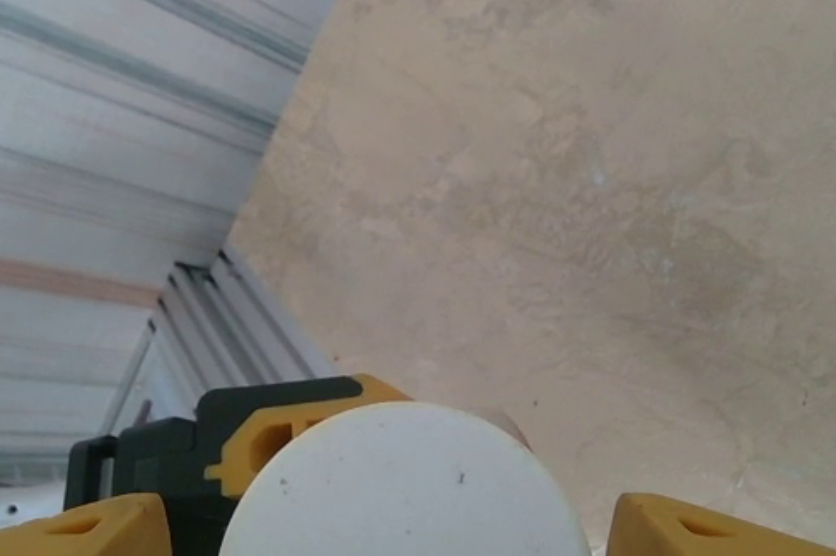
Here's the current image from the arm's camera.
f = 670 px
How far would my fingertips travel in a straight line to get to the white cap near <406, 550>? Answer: From the end effector fingertips to the white cap near <406, 550> it is 1.7 cm.
